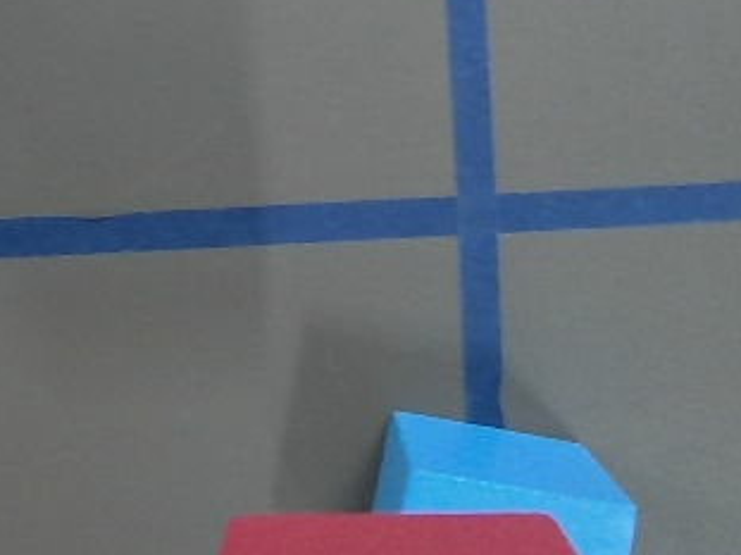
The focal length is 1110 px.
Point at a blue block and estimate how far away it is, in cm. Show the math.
Location: (444, 465)
Edge pixels: (389, 439), (632, 543)
Apparent span = √((632 - 389)² + (543 - 439)²) = 264 px
Physical span ≈ 5.8 cm
Distance = focal length · physical span / apparent span = 1110 · 5.8 / 264 = 24.4 cm
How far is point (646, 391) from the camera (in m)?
0.280
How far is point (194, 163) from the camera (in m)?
0.277
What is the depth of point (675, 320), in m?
0.280
